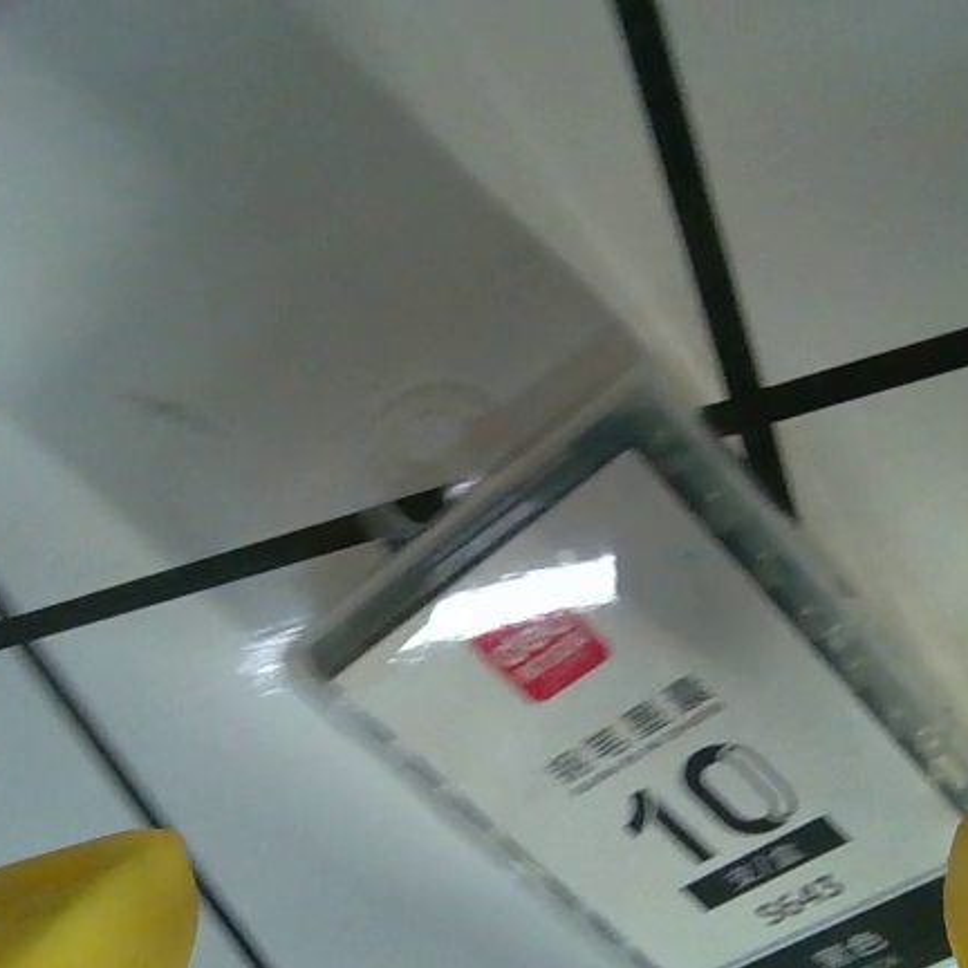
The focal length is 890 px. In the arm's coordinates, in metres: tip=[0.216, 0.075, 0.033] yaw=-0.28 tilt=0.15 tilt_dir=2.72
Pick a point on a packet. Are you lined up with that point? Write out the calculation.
Packet: at (657, 762)
Going straight down, the gripper lands at: (576, 796)
Gap right in the image ≈ 0.010 m
Gap up in the image ≈ 0.006 m
Image right, in the arm's axes = (cos(yaw), sin(yaw)) = (cos(-0.28), sin(-0.28)) = (0.961, -0.276)
Image up, in the arm's axes = (-sin(yaw), cos(yaw)) = (0.276, 0.961)
Move = gap right × image right + gap up × image up = 0.010 × (0.961, -0.276) + 0.006 × (0.276, 0.961) = (0.011, 0.003) m
Goal = tip + move = (0.216, 0.075) + (0.011, 0.003) = (0.227, 0.078) m
Length of the move = √(0.011² + 0.003²) = 0.011 m
Lined up (within 0.02 m)? 0.011 < 0.02, so yes
